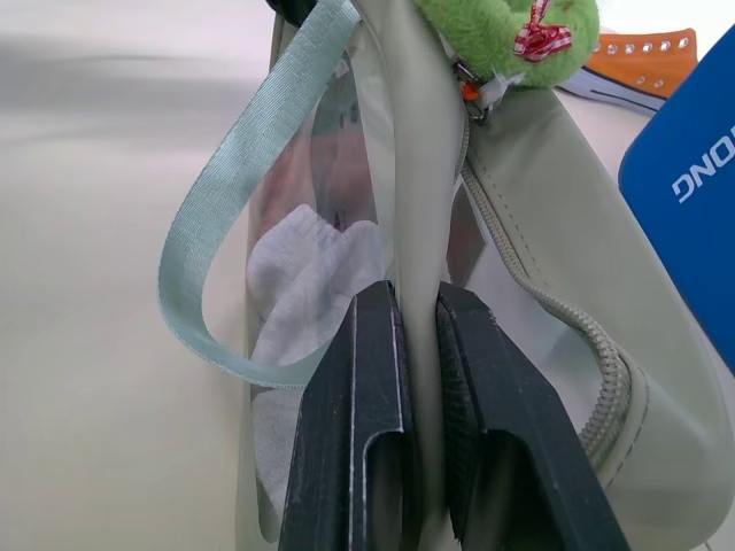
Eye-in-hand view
Operator: Checking: how far is the zipper at column 551, row 310 from my camera right now?
Robot: 9.8 cm from the camera.
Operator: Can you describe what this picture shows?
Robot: A dark two-fingered gripper is pinching the edge of a pale grey-green zippered bag with a clear side panel, with light-coloured cloth inside and a fuzzy plush item next to it.
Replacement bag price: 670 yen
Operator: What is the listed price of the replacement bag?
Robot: 670 yen
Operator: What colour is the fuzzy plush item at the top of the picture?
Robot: Bright green
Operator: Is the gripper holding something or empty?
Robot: Holding part of the bag
